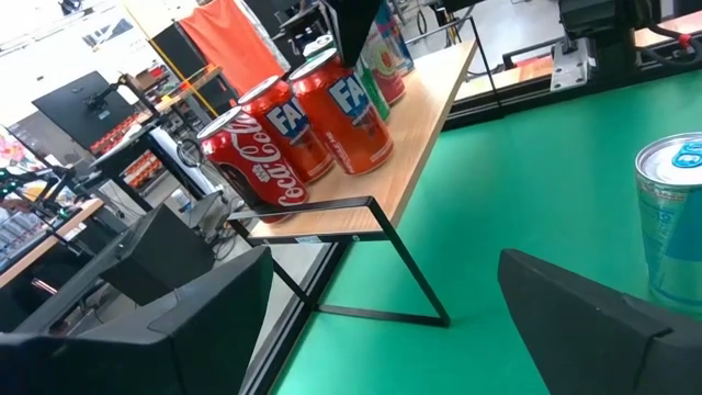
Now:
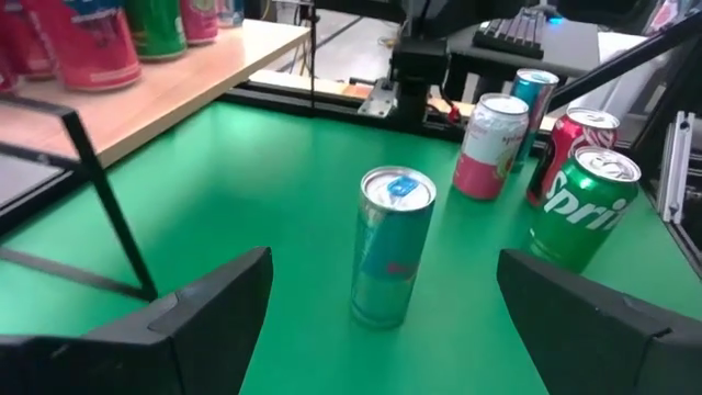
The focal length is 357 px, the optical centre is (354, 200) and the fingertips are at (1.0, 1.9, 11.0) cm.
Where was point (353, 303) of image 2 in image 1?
[660, 292]
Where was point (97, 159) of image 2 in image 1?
[391, 225]
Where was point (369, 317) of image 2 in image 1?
[688, 303]
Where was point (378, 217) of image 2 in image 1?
[678, 198]
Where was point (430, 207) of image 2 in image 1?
out of view
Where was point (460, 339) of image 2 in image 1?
out of view
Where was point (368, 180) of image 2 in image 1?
[641, 160]
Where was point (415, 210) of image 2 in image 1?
out of view
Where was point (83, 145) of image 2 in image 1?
[382, 218]
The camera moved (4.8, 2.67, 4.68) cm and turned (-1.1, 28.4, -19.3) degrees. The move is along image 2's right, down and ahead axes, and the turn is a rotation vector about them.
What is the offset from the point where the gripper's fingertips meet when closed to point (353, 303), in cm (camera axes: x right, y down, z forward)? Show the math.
In image 1: (660, 292)
Lens distortion: small
With the camera's turn undone = (660, 292) rotated by (1.1, -28.4, 19.3) degrees = (400, 316)
Parallax in x = 400 - 353 = 47 px
Pixels from centre = 400 - 354 = 46 px
Depth = (focal length * move right - pixels from centre * move ahead) / parallax = (357 * 4.8 - 46 * 4.68) / 47 = (1713.6 - 215.28) / 47 = 1498.32 / 47 = 31.9 cm
Right of the camera = (x - centre x) * depth / focal length = (353 - 354) * 31.9 / 357 = -0.1 cm
Down from the camera = (y - centre y) * depth / focal length = (303 - 200) * 31.9 / 357 = 9.2 cm
From the fingertips = (right, down, depth) - fingertips = (-0.1, 9.2, 31.9) - (1.0, 1.9, 11.0) = (-1.1, 7.3, 20.9) cm
Between the fingers? no
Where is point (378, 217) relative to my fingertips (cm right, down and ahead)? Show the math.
In image 1: (678, 198)
Lens distortion: small
With the camera's turn undone = (678, 198) rotated by (1.1, -28.4, 19.3) degrees = (433, 249)
Parallax in x = 433 - 378 = 55 px
Pixels from centre = 433 - 354 = 79 px
Depth = (focal length * move right - pixels from centre * move ahead) / parallax = (357 * 4.8 - 79 * 4.68) / 55 = (1713.6 - 369.72) / 55 = 1343.88 / 55 = 24.4 cm
Right of the camera = (x - centre x) * depth / focal length = (378 - 354) * 24.4 / 357 = 1.6 cm
Down from the camera = (y - centre y) * depth / focal length = (217 - 200) * 24.4 / 357 = 1.2 cm
From the fingertips = (right, down, depth) - fingertips = (1.6, 1.2, 24.4) - (1.0, 1.9, 11.0) = (0.6, -0.7, 13.4) cm
Between the fingers? no
